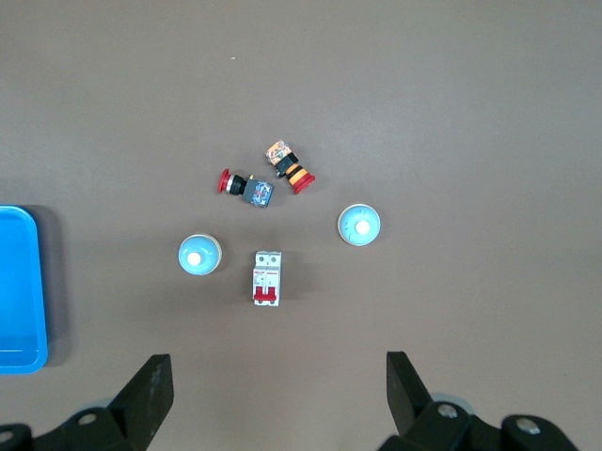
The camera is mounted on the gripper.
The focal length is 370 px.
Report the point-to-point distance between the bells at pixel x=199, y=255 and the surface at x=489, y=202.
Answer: The real-world distance between the bells at pixel x=199, y=255 and the surface at x=489, y=202 is approximately 44.7 cm.
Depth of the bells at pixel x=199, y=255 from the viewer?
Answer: The camera sees the bells at pixel x=199, y=255 at a depth of 52.9 cm.
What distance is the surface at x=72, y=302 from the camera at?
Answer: The surface at x=72, y=302 sits 57.8 cm from the camera.
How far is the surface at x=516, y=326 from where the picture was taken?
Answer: The z-distance from the camera to the surface at x=516, y=326 is 58.7 cm.
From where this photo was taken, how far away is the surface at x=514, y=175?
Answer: Relative to the camera, the surface at x=514, y=175 sits at a depth of 55.6 cm.
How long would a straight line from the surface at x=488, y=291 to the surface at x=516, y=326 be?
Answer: The surface at x=488, y=291 and the surface at x=516, y=326 sit about 7.8 cm from each other.
